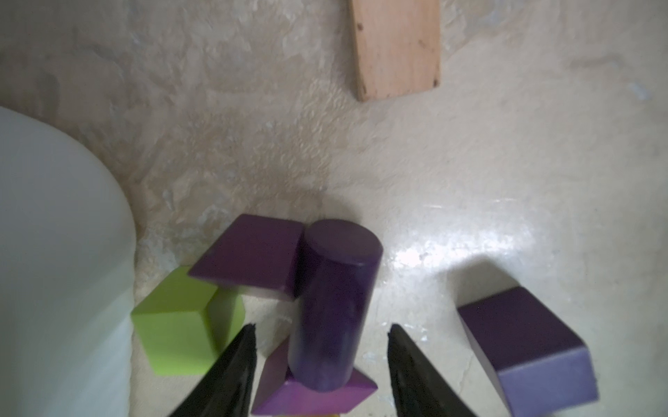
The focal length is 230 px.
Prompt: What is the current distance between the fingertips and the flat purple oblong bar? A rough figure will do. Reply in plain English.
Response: Distance is 5 cm.

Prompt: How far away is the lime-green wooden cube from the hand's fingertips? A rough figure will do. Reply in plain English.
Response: Around 6 cm to the lime-green wooden cube.

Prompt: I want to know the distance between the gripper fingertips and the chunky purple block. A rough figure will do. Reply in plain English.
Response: I'd put it at 8 cm.

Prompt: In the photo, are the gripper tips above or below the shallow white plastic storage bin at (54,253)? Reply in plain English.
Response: The gripper tips appear below the shallow white plastic storage bin at (54,253) in the photo.

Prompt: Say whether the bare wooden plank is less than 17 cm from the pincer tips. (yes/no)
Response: Yes.

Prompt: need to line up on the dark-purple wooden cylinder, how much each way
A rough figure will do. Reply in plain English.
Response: It needs 0 cm right and 2 cm up.

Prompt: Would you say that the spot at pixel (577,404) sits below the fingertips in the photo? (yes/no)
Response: Yes.

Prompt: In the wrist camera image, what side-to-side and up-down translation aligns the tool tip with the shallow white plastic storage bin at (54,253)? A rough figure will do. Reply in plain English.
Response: 8 cm left and 4 cm up, roughly.

